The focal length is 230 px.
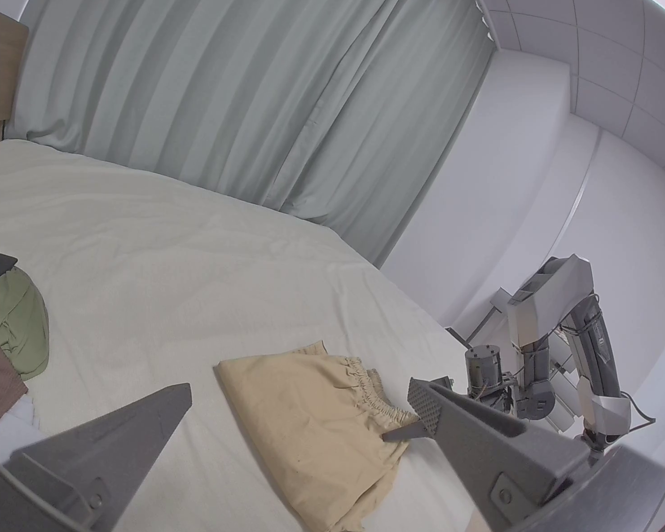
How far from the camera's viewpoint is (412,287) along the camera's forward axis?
7.213ft

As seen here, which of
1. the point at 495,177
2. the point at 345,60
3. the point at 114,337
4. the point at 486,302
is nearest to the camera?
the point at 114,337

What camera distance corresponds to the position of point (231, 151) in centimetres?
102.1

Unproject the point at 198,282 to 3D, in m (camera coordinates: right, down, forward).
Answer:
(-0.267, 0.033, 0.416)

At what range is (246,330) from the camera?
38.6 centimetres

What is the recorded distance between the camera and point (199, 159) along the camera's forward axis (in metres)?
0.955

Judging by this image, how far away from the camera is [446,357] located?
774 mm

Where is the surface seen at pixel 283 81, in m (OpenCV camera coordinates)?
(-0.214, -0.930, 0.963)

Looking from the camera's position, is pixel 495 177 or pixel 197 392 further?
pixel 495 177

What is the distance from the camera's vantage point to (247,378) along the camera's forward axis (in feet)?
0.916

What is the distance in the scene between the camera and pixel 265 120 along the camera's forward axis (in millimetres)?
1046

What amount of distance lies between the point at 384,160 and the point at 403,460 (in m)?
1.720

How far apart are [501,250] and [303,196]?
1853mm

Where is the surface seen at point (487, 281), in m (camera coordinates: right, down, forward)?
(1.525, 0.141, 2.097)

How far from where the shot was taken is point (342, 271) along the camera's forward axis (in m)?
0.990

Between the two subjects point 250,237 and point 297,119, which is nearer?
point 250,237

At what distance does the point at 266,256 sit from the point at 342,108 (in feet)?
3.554

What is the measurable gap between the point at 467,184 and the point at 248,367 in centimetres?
230.6

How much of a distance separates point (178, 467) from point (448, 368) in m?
0.775

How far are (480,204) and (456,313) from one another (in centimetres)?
102.8

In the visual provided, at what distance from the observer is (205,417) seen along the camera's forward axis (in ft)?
0.722

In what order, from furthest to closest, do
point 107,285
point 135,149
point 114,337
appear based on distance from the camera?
point 135,149 → point 107,285 → point 114,337

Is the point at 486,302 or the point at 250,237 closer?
the point at 250,237
